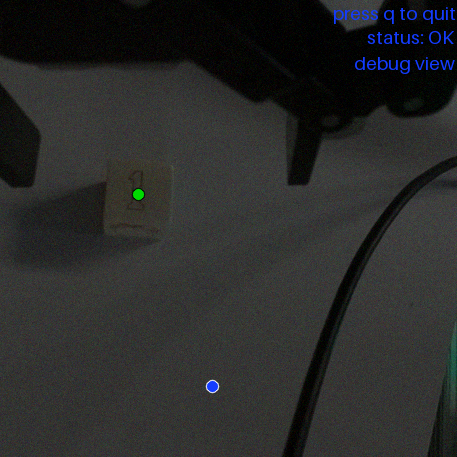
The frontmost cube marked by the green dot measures 31 millimetres across.
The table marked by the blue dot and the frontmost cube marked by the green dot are 101 millimetres apart.
